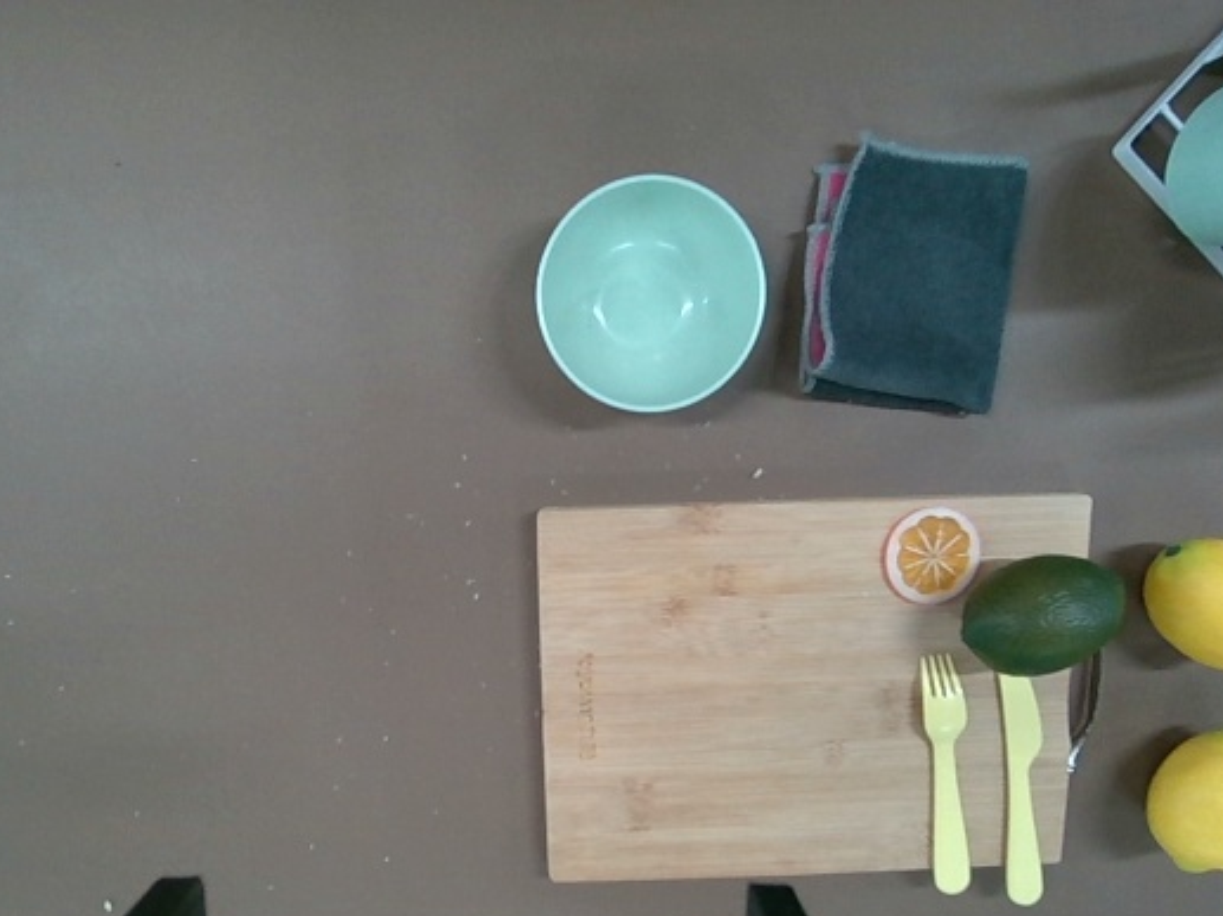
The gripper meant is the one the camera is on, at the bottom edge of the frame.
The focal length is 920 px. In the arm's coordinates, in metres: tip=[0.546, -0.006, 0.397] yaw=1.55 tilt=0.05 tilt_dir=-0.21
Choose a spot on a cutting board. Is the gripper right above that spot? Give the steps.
Cutting board: pixel (732, 649)
Where the gripper would land: (526, 564)
Error right in the picture ~ 0.123 m
Error up in the picture ~ -0.050 m
Picture right, in the arm's axes = (cos(yaw), sin(yaw)) = (cos(1.55), sin(1.55)) = (0.021, 1.000)
Picture up, in the arm's axes = (-sin(yaw), cos(yaw)) = (-1.000, 0.021)
Move = error right * picture right + error up * picture up = 0.123 * (0.021, 1.000) + (-0.050) * (-1.000, 0.021) = (0.053, 0.122) m
New position = tip + move = (0.546, -0.006) + (0.053, 0.122) = (0.599, 0.116) m
Length of the move = sqrt(0.053**2 + 0.122**2) = 0.133 m
Lined up (within 0.02 m)? 0.133 >= 0.02, so no
